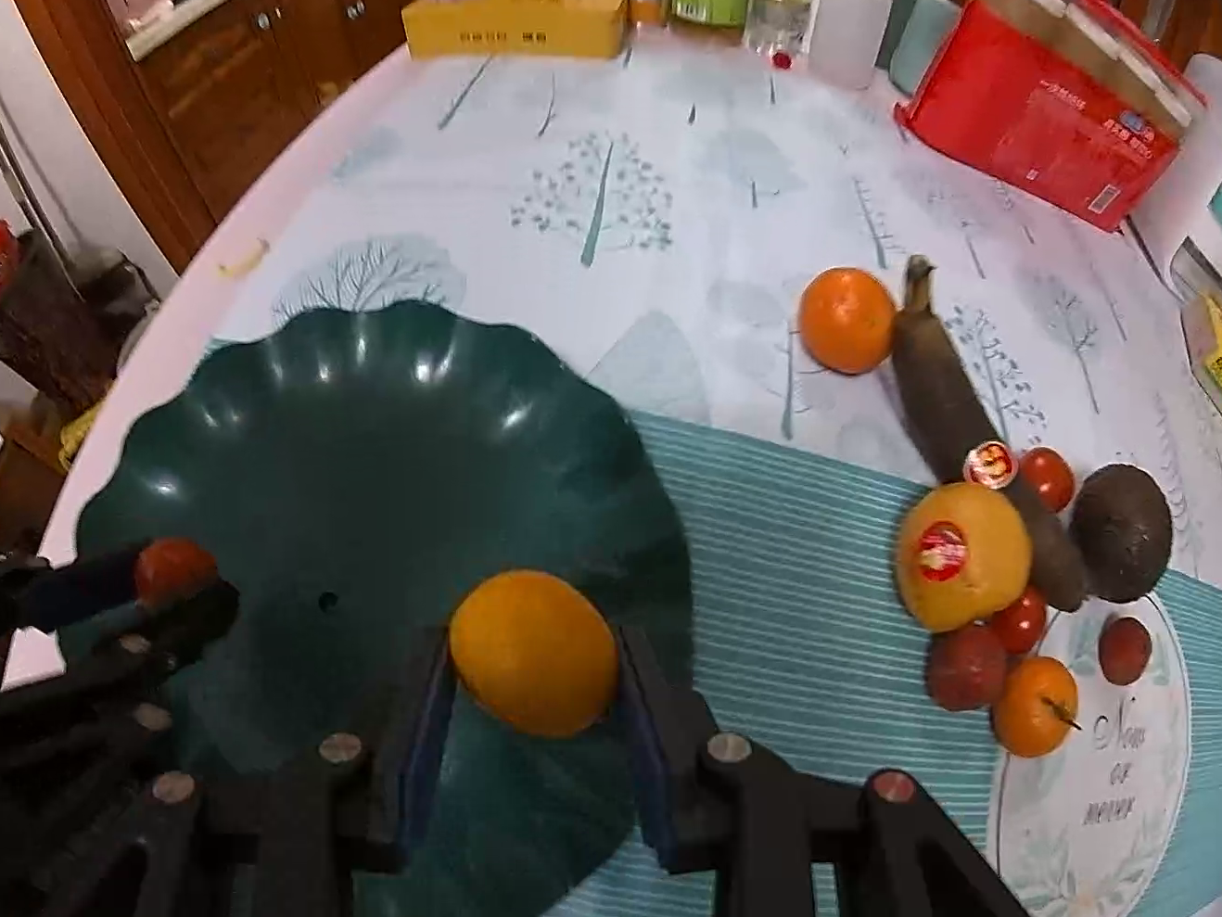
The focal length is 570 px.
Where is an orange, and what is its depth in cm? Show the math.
Position in the image: (531, 647)
Edge pixels: (483, 707), (589, 601)
Size in the image = √((589 - 483)² + (707 - 601)²) = 150 px
Actual size ≈ 2.9 cm
Distance from the camera = focal length · actual size / size in the image = 570 · 2.9 / 150 = 11.0 cm
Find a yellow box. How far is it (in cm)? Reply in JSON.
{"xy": [470, 15], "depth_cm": 33.8}
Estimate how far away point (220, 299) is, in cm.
26.5
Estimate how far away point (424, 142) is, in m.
0.309
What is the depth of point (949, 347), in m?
0.172
